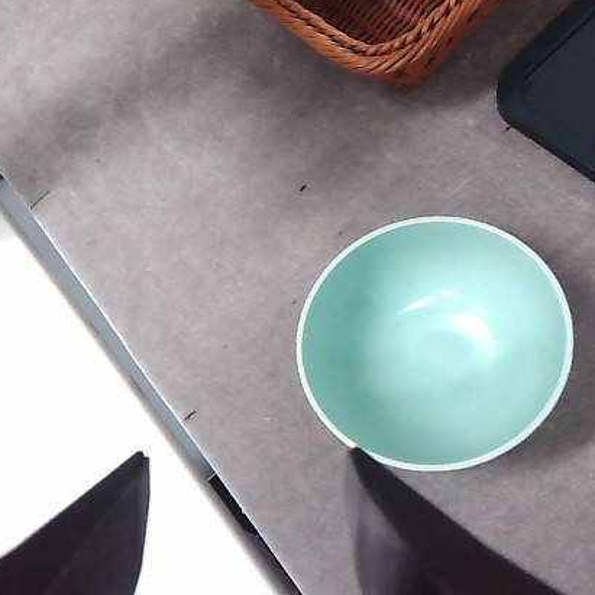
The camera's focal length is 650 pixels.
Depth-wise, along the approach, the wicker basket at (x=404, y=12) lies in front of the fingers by 0.356m.
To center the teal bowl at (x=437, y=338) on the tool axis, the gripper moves 0.101m right and 0.063m down.
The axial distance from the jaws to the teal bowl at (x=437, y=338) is 0.212m.
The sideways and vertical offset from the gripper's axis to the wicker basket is 0.102m right and 0.101m up.
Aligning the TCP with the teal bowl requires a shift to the right.
